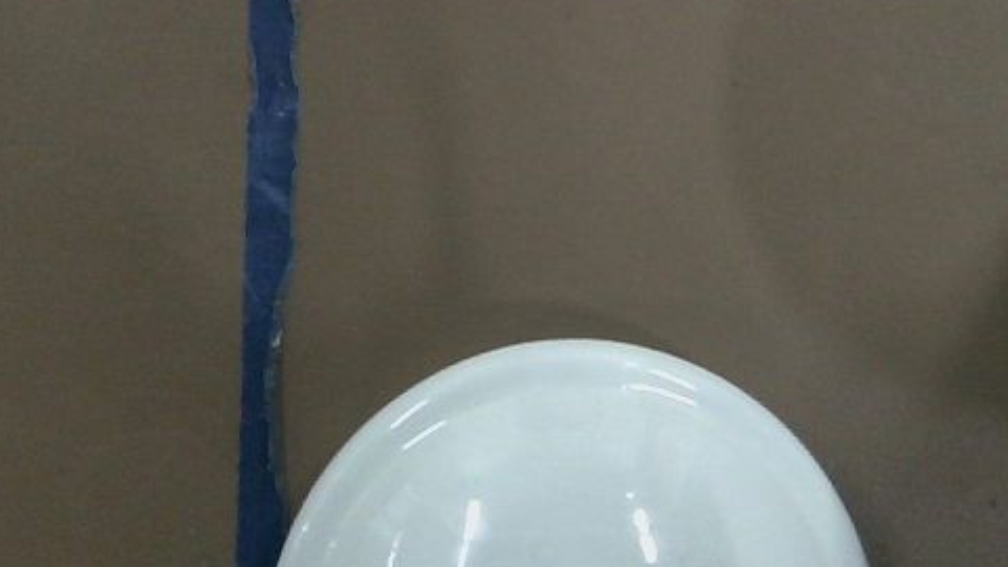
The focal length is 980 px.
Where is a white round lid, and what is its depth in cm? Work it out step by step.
Position in the image: (563, 507)
Edges: (303, 507), (843, 507)
Size in the image = 843 - 303 = 540 px
Actual size: about 9.5 cm
Depth = focal length * actual size / size in the image = 980 * 9.5 / 540 = 17.2 cm
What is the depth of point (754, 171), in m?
0.190
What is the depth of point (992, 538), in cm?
18.8
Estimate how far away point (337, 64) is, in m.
0.187
